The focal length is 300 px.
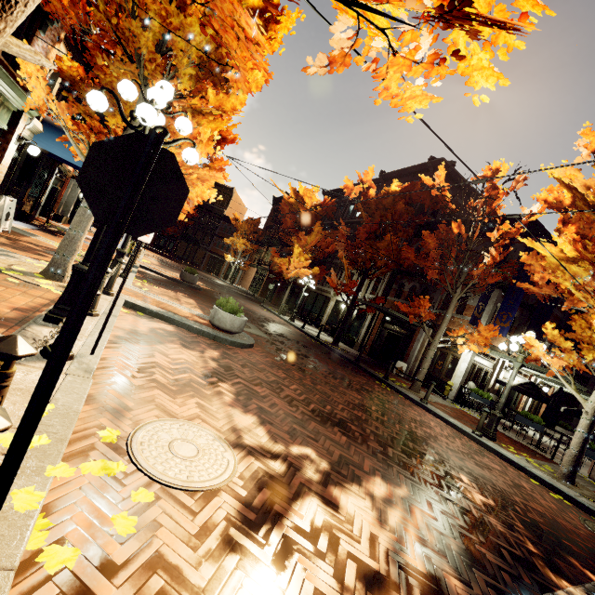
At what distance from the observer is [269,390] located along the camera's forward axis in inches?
217

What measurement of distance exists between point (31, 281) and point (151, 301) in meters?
2.91

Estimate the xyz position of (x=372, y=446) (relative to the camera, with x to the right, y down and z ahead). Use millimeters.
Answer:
(1257, 2506, 4996)

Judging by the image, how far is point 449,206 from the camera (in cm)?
1354

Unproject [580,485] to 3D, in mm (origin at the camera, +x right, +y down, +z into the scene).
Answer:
(7932, 5275, 8336)

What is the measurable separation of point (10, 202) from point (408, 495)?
12.0m

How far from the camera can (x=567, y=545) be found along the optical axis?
4.47 m

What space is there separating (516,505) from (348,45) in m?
7.12

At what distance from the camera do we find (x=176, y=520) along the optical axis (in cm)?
209

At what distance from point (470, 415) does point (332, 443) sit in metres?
12.1

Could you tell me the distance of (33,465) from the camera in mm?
1854

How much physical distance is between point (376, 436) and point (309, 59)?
5.69 m

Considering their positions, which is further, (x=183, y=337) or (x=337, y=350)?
(x=337, y=350)

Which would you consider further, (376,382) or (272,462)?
(376,382)

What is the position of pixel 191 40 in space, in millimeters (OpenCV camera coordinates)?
(-1995, -4860, 5625)

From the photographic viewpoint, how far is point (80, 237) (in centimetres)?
614

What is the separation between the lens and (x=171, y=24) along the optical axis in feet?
17.5

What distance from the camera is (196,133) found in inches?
225

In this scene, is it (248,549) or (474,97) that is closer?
(248,549)

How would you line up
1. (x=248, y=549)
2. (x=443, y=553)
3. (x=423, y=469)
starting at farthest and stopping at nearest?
(x=423, y=469) → (x=443, y=553) → (x=248, y=549)

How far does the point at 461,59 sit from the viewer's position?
6.97 ft

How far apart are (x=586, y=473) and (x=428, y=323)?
8.46 m

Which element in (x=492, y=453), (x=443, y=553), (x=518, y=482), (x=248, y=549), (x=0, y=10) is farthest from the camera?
(x=492, y=453)
